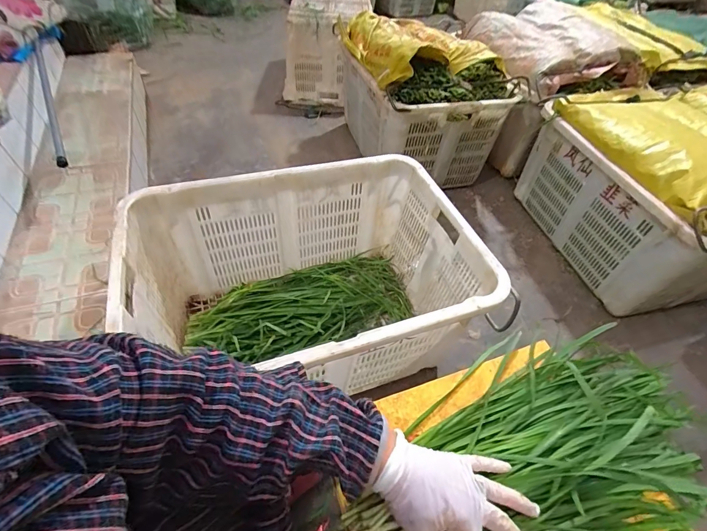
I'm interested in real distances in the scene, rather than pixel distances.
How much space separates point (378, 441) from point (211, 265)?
760mm

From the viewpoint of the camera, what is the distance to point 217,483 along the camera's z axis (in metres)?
0.31

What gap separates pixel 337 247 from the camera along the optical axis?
3.570ft

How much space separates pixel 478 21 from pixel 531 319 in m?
1.27

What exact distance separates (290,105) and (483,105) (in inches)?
43.15

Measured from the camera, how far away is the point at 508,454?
15.68 inches

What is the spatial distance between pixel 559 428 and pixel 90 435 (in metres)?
0.46

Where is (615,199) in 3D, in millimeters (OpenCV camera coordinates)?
(733, -184, 999)

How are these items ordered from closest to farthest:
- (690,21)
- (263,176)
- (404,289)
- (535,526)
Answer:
(535,526)
(263,176)
(404,289)
(690,21)

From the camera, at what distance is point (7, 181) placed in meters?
0.91

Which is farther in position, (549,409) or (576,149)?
(576,149)

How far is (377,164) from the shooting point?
0.91 meters

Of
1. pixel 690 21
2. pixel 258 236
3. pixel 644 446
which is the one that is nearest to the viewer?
pixel 644 446

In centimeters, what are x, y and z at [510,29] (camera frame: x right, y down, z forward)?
(61.3, -91.9, 139.4)

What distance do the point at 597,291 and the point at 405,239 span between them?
63.5cm

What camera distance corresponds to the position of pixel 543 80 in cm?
122.7

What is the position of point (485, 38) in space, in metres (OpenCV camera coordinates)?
(0.530, -0.908, 1.433)

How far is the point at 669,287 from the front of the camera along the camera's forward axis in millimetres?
951

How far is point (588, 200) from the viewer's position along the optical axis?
1096 millimetres

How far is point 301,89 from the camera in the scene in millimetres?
1920

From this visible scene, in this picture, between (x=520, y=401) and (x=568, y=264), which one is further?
(x=568, y=264)

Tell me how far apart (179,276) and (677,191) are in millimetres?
1243

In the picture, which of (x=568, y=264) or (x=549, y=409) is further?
(x=568, y=264)
